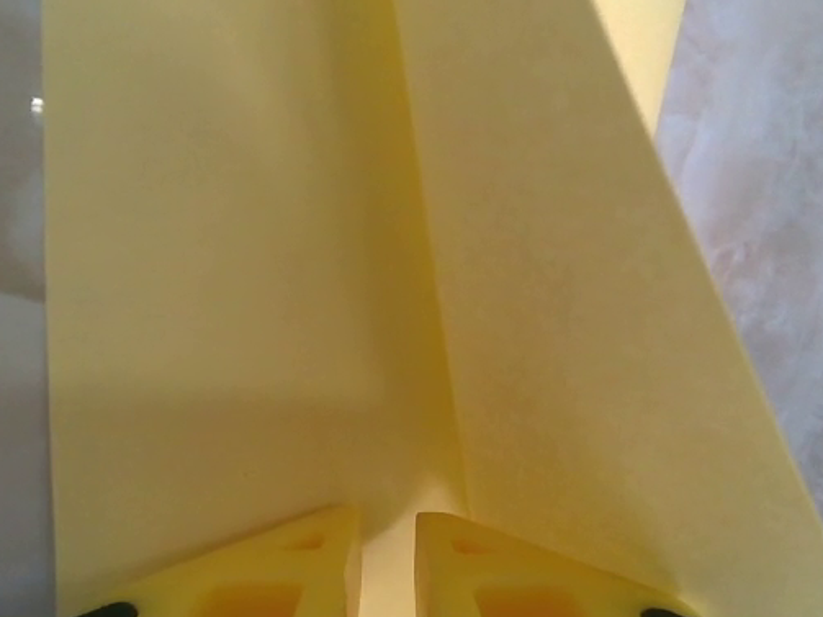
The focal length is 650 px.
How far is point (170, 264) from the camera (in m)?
0.066
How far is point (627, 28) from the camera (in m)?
0.097
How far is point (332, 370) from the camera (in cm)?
8.1
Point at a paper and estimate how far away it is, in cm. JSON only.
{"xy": [252, 375], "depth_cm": 7.4}
